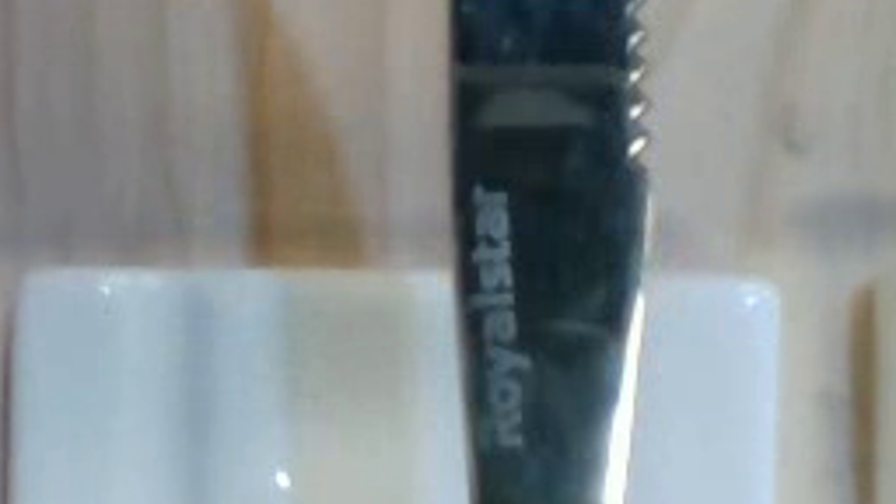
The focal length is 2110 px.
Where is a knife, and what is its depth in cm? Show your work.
Pixel: (551, 180)
Edge pixels: (451, 121), (640, 114)
Size in the image = √((640 − 451)² + (121 − 114)²) = 189 px
Actual size ≈ 1.4 cm
Distance = focal length × actual size / size in the image = 2110 × 1.4 / 189 = 15.6 cm
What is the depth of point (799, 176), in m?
0.303
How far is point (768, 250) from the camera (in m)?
0.301
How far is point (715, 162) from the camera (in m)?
0.304
